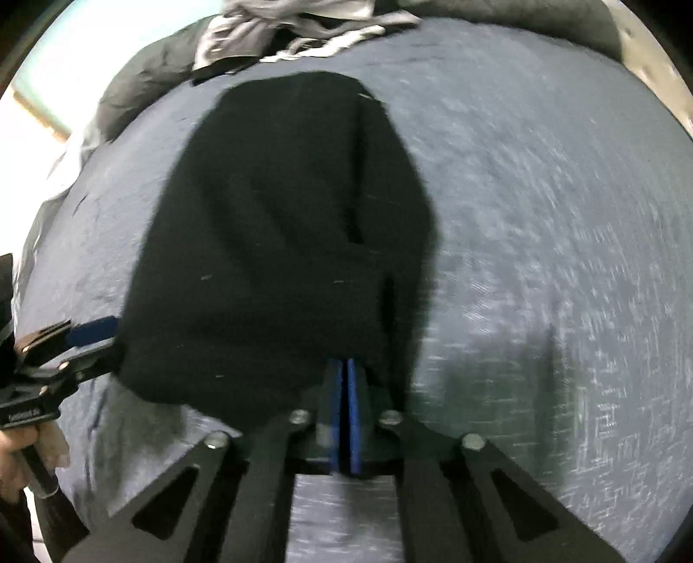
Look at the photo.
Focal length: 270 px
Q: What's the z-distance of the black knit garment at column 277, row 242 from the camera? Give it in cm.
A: 15.2 centimetres
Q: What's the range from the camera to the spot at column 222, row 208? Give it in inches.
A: 6.5 inches
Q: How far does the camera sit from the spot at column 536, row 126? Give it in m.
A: 0.165 metres
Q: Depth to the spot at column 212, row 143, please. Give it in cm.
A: 19.0 centimetres
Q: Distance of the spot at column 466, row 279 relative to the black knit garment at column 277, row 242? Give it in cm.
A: 11.2 centimetres
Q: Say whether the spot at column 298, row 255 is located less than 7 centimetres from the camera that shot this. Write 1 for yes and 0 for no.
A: 0
